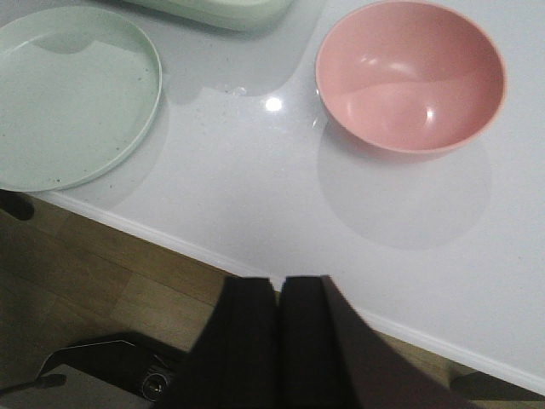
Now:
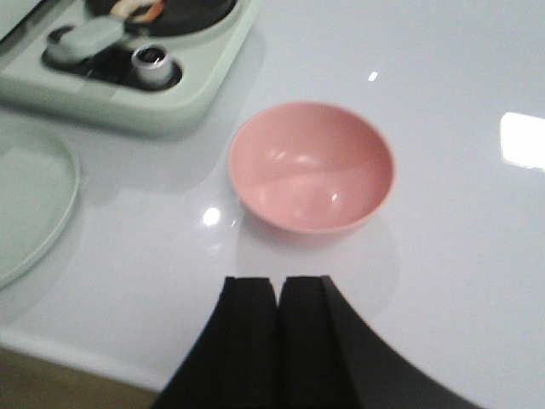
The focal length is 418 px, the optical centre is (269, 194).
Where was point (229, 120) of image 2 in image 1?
[314, 16]
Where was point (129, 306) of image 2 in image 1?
[214, 205]
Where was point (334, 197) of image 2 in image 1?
[428, 111]
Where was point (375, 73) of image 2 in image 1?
out of view
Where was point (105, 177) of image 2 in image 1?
[186, 75]
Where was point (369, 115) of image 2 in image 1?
[473, 16]
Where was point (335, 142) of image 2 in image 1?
[435, 48]
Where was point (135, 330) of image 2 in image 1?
[220, 228]
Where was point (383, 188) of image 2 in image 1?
[488, 105]
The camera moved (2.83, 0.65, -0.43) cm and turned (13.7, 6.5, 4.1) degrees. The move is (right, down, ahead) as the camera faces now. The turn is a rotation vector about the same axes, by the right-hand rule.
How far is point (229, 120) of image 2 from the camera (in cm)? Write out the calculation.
In image 1: (314, 16)
Lens distortion: small
With the camera's turn undone = (314, 16) rotated by (-13.7, -6.5, -4.1) degrees = (256, 125)
Disparity in x = 256 - 229 = 27 px
Pixels from centre = 256 - 269 = -13 px
Depth = (focal length · move right - pixels from centre · move ahead) / disparity = (418 · 2.83 - (-13) · (-0.43)) / 27 = (1182.94 - 5.59) / 27 = 1177.35 / 27 = 43.6 cm
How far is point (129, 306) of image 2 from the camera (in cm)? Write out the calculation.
In image 1: (214, 205)
Lens distortion: small
With the camera's turn undone = (214, 205) rotated by (-13.7, -6.5, -4.1) degrees = (166, 315)
Disparity in x = 166 - 129 = 37 px
Pixels from centre = 166 - 269 = -103 px
Depth = (focal length · move right - pixels from centre · move ahead) / disparity = (418 · 2.83 - (-103) · (-0.43)) / 37 = (1182.94 - 44.29) / 37 = 1138.65 / 37 = 30.8 cm
